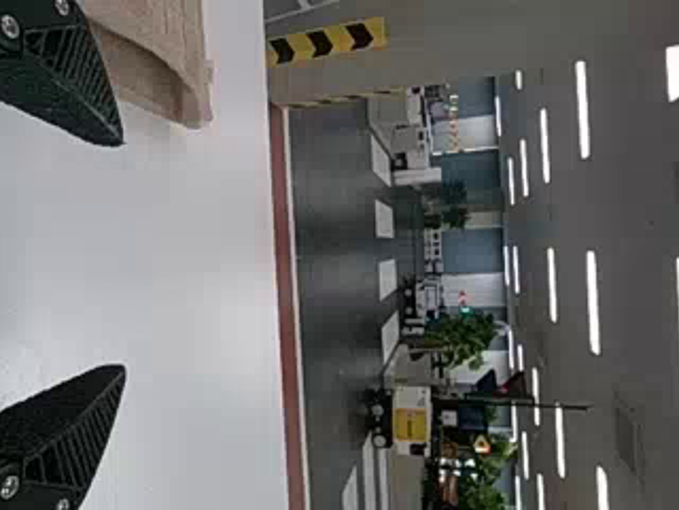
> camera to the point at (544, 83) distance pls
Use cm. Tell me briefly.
The point at (544, 83) lies at roughly 795cm from the camera.
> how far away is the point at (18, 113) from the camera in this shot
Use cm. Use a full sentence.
The camera sees the point at (18, 113) at a depth of 25cm.
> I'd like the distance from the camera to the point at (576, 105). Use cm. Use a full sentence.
The z-distance from the camera to the point at (576, 105) is 638cm.
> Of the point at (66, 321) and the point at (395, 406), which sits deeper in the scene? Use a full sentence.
Out of the point at (66, 321) and the point at (395, 406), the one further from the camera is the point at (395, 406).
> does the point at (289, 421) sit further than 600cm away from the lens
No
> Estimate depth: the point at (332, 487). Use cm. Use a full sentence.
The range from the camera to the point at (332, 487) is 385cm.
